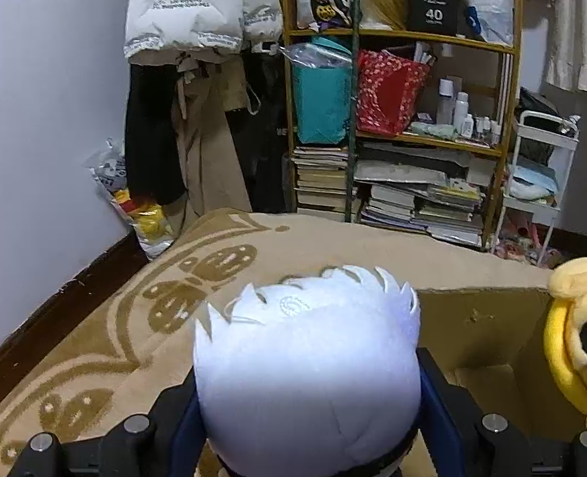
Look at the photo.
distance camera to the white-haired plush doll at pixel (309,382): 73 millimetres
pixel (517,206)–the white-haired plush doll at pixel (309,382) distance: 1074 millimetres
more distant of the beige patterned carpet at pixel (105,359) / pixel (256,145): Pixel (256,145)
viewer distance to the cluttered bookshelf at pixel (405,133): 984 millimetres
